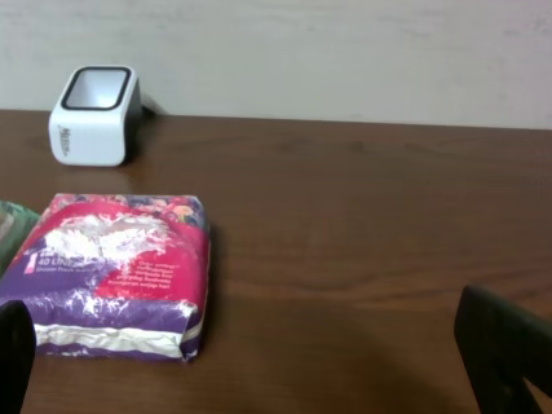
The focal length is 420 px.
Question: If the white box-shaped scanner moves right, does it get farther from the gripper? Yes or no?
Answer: No.

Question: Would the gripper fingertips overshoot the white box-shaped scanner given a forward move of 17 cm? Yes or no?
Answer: No.

